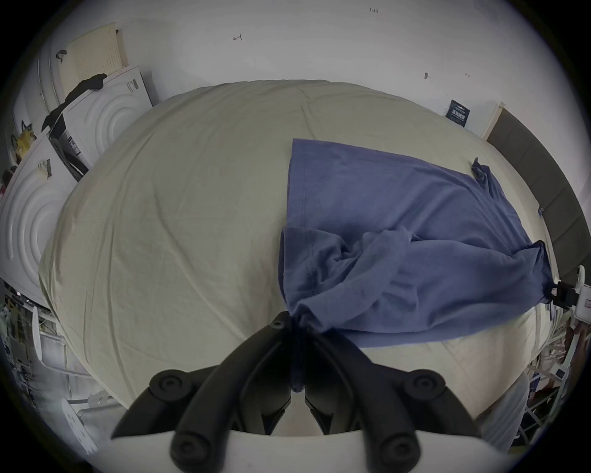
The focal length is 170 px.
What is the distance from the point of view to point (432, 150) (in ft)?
1.01

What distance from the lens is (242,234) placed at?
19.2 cm

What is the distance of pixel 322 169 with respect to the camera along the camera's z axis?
22.7 cm

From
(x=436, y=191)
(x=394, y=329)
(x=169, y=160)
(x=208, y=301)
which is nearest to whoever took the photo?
(x=394, y=329)

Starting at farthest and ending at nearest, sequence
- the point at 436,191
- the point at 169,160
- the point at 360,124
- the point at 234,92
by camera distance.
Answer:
the point at 234,92 > the point at 360,124 > the point at 169,160 > the point at 436,191

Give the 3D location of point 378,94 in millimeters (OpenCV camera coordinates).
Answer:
(366, -632, 543)

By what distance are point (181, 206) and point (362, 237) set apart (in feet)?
0.78

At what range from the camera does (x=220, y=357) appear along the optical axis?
128 mm

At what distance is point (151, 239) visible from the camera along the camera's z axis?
0.19m

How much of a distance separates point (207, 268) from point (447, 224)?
0.32 meters

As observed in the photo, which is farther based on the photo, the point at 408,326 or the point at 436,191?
the point at 436,191

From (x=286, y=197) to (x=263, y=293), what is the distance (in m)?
0.12

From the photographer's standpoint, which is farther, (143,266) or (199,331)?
(143,266)

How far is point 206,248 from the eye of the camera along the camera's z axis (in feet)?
0.60

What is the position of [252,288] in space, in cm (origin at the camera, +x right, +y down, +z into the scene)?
(-4.2, 5.0, 16.4)

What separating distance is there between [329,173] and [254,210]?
0.11 m

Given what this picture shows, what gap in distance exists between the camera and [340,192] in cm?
20.8

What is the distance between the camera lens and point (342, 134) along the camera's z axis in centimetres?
29.9

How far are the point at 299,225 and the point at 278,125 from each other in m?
0.25

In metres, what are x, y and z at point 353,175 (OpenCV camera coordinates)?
(0.079, -0.085, 0.222)

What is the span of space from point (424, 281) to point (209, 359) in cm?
22.7

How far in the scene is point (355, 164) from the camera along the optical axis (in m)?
0.23
